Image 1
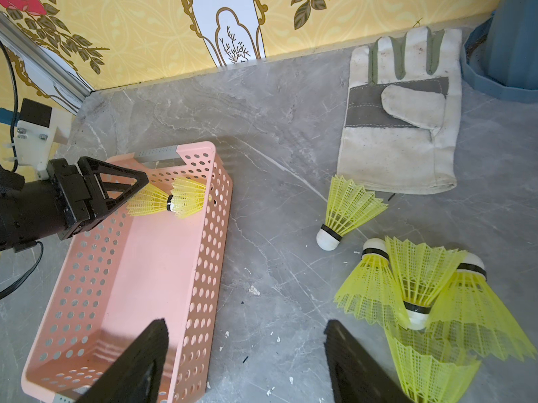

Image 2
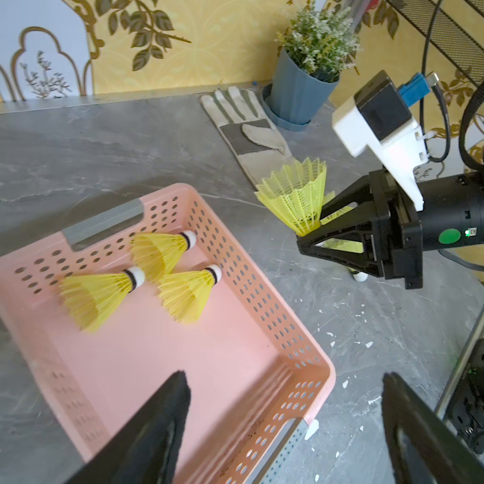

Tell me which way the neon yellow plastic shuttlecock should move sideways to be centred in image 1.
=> left
